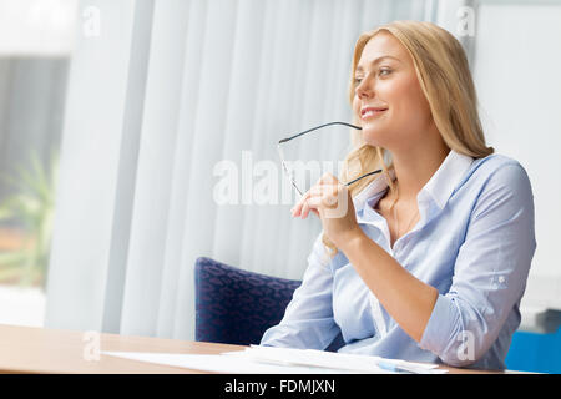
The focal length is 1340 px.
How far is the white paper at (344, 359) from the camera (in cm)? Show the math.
Opposite edges: (243, 352), (447, 372)
Physical span ≈ 25.4 cm
Apparent span = √((447 - 243)² + (372 - 352)²) = 205 px
Distance from the camera = focal length · physical span / apparent span = 1340 · 25.4 / 205 = 166.0 cm
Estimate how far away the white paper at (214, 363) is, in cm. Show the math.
Opposite edges: (104, 353), (353, 373)
Physical span ≈ 29.8 cm
Apparent span = √((353 - 104)² + (373 - 353)²) = 250 px
Distance from the camera = focal length · physical span / apparent span = 1340 · 29.8 / 250 = 159.7 cm
